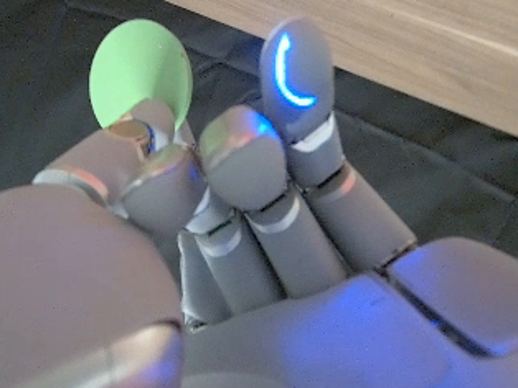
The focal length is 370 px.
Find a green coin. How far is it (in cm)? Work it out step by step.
Location: (141, 73)
Opposite edges: (89, 72), (192, 75)
Size in the image = sqrt((192 - 89)^2 + (75 - 72)^2) = 103 px
Actual size: about 3.8 cm
Distance from the camera = focal length * actual size / size in the image = 370 * 3.8 / 103 = 13.7 cm
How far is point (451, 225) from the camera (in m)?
0.597
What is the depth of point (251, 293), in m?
0.099
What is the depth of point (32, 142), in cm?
63.1
